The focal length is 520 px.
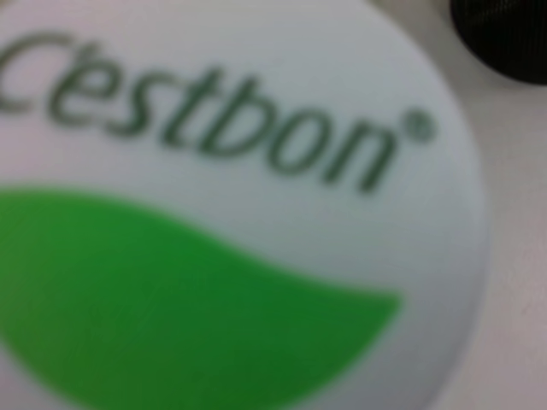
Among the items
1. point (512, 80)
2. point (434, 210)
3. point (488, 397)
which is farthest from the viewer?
point (512, 80)

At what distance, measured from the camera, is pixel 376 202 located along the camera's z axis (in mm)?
221

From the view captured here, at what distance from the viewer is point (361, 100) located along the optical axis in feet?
0.781

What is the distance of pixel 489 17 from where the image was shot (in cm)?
23.6

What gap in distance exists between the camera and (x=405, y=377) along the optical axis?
7.75 inches

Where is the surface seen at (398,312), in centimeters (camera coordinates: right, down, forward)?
(5.1, 4.1, 20.5)

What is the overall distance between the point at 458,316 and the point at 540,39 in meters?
0.126

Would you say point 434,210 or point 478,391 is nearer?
point 478,391

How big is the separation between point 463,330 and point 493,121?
0.100m

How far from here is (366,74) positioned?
0.243m

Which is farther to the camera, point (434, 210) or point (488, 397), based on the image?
point (434, 210)

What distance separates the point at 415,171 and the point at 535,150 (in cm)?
5.9

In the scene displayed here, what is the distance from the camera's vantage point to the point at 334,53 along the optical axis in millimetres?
245

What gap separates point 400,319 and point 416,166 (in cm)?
6.9

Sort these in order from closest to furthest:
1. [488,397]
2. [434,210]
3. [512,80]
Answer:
1. [488,397]
2. [434,210]
3. [512,80]

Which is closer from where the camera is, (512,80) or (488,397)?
(488,397)

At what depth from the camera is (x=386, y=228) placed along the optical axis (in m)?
0.217

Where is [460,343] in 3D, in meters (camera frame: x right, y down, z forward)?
(0.075, 0.054, 0.205)

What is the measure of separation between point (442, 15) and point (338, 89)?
0.072 meters

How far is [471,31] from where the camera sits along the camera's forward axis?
24.8 centimetres

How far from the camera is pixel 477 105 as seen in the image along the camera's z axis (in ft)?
0.804

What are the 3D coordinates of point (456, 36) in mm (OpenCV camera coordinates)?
(93, -84, 258)

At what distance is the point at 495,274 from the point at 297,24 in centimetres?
14.2
